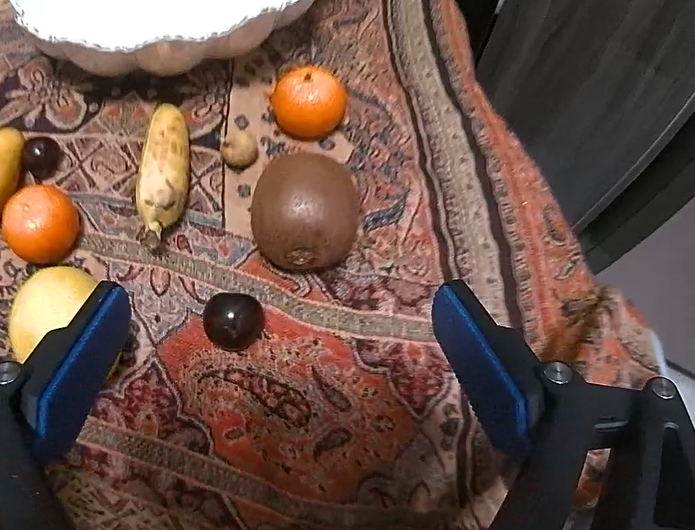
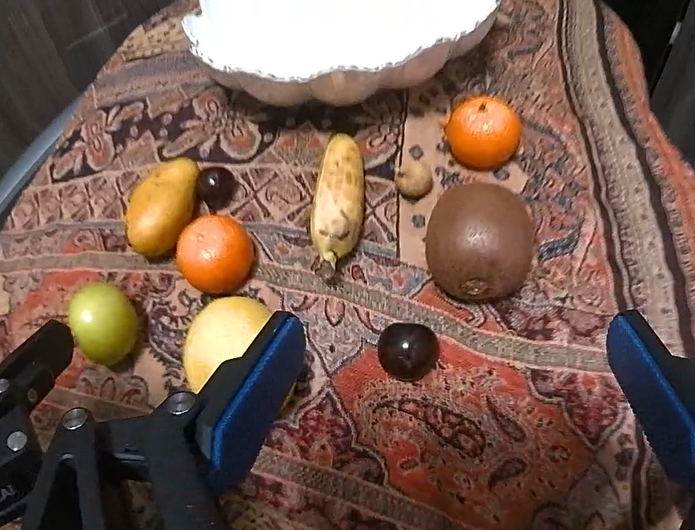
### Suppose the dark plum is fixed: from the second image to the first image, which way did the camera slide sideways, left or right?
Right.

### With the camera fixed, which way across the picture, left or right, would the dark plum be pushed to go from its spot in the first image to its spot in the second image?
Right.

